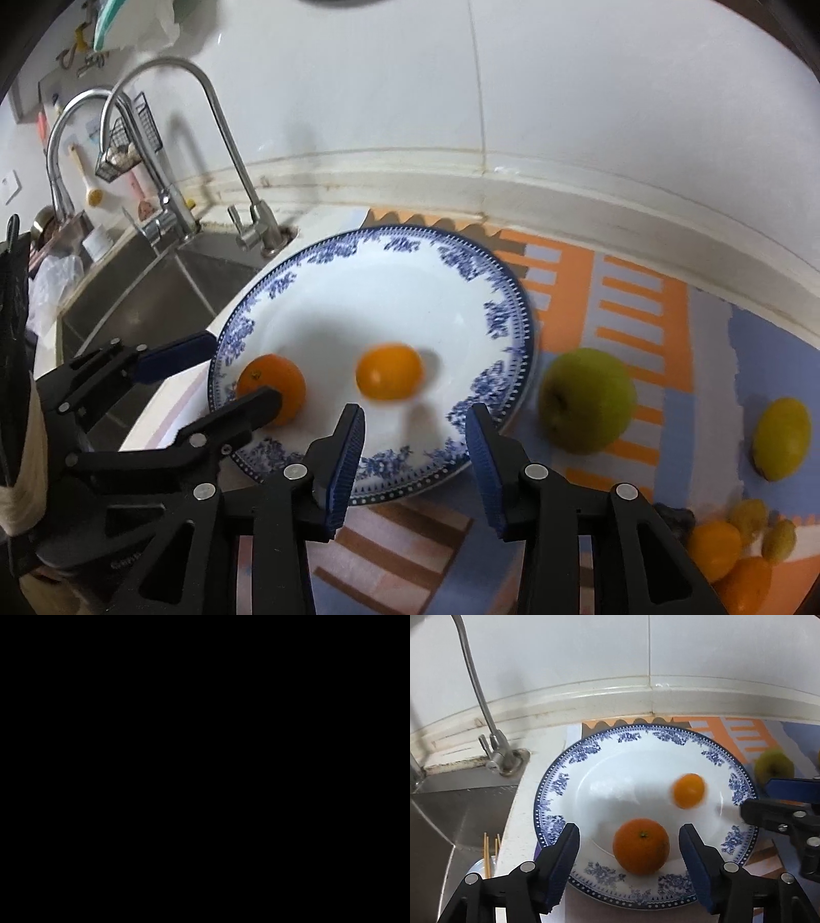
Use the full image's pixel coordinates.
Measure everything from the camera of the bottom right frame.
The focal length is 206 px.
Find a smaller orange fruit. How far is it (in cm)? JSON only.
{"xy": [689, 790], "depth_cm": 17.4}
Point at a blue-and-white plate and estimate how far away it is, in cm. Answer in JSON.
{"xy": [738, 782], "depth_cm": 19.1}
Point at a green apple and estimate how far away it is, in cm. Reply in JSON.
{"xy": [773, 764], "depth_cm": 16.9}
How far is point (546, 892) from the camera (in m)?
0.065
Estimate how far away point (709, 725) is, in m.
0.285
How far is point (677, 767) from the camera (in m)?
0.220
